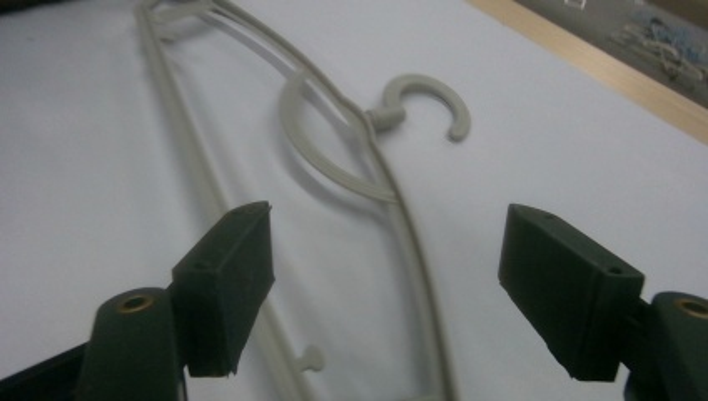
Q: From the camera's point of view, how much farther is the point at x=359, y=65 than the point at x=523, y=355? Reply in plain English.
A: 105 millimeters more distance.
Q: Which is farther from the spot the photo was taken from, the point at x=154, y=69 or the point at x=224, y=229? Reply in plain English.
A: The point at x=154, y=69 is the more distant one.
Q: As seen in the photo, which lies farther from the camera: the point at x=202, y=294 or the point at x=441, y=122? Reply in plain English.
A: the point at x=441, y=122
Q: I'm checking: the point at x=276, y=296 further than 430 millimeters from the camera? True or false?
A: False
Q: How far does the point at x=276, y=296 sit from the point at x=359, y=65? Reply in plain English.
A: 188 millimeters
